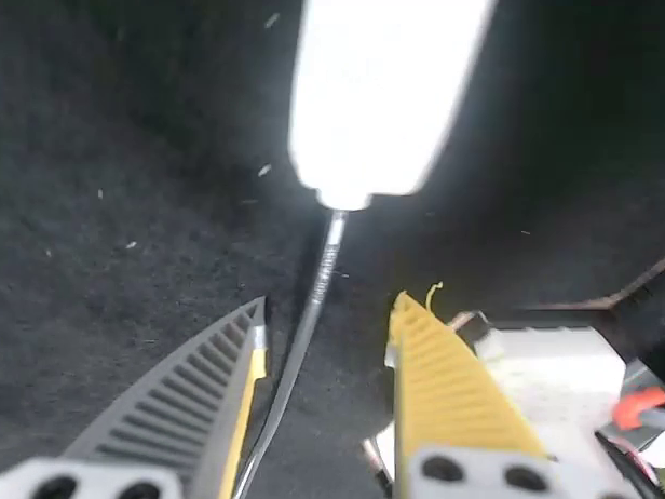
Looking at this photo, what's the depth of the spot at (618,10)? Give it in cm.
about 12.2 cm
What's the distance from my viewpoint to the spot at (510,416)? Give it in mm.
about 88 mm
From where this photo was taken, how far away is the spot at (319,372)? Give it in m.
about 0.178 m
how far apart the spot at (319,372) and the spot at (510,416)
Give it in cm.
about 9.8 cm
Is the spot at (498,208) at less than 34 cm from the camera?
yes
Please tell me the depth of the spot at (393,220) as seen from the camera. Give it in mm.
about 144 mm
